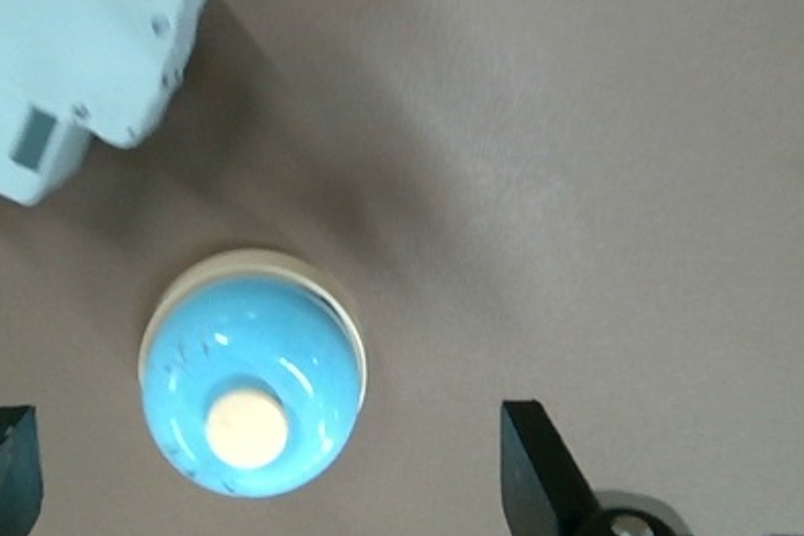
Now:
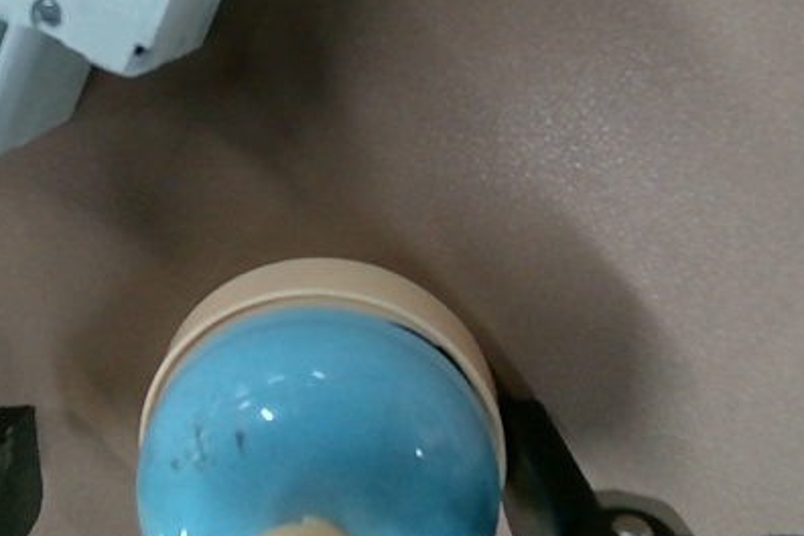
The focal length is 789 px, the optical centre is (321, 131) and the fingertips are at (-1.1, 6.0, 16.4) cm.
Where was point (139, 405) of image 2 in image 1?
[137, 345]
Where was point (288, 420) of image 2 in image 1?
[236, 340]
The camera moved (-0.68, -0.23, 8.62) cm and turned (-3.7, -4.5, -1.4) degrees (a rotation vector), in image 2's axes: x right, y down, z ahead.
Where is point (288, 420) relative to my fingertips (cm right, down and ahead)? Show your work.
Match in image 1: (236, 340)
Lens distortion: small
Without the rotation = (236, 340) rotated by (3.7, 4.5, 1.4) degrees = (295, 284)
Disparity in y = 284 − 420 = -136 px
Pixels from centre = 284 − 131 = 153 px
Depth = (focal length × move down − pixels from centre × move ahead) / disparity = (789 × (-0.23) − 153 × 8.62) / (-136) = (-181.47 − 1318.86) / (-136) = -1500.33 / (-136) = 11.0 cm
Right of the camera = (x − centre x) × depth / focal length = (288 − 321) × 11.0 / 789 = -0.5 cm
Down from the camera = (y − centre y) × depth / focal length = (420 − 131) × 11.0 / 789 = 4.0 cm
Offset = (right, down, depth) − fingertips = (-0.5, 4.0, 11.0) − (-1.1, 6.0, 16.4) = (0.6, -2.0, -5.4) cm
Is that point where the fingertips would close? no
